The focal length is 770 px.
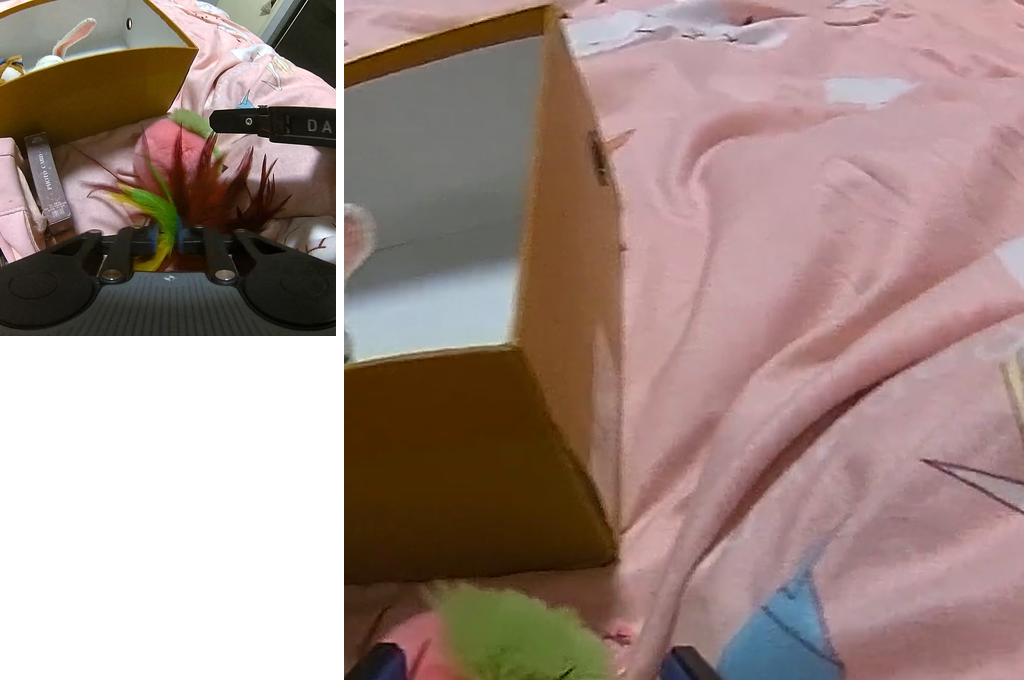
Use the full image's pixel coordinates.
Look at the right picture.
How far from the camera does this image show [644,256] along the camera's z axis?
0.37 metres

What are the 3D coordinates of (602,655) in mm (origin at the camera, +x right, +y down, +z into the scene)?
(-20, 82, 192)

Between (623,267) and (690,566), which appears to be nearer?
(690,566)

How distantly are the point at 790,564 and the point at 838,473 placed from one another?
0.089 ft

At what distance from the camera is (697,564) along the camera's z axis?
22.2cm

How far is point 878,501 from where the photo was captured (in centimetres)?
17.6

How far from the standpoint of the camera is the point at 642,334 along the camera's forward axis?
332 mm

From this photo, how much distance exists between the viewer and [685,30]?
649 millimetres

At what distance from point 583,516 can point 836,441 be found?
84mm

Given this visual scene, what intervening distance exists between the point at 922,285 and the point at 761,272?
2.54 inches

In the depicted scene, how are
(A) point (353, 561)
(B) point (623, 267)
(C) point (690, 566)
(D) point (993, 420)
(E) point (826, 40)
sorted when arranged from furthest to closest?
(E) point (826, 40), (B) point (623, 267), (A) point (353, 561), (C) point (690, 566), (D) point (993, 420)

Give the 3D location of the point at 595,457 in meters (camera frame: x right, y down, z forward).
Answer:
(-0.028, 0.037, 0.245)

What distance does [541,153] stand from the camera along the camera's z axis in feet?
0.80

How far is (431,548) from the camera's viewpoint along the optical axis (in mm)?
250

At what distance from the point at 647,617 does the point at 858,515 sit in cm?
9.8

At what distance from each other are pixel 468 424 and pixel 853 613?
111mm

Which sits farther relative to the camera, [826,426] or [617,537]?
[617,537]

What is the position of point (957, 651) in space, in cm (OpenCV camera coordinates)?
(5.8, 6.0, 14.4)

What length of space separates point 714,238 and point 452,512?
0.18 m

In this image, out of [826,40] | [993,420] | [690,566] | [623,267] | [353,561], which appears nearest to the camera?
[993,420]

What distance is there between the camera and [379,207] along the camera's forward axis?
39.5 cm

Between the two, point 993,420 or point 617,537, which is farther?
point 617,537

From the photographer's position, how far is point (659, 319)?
1.101 ft
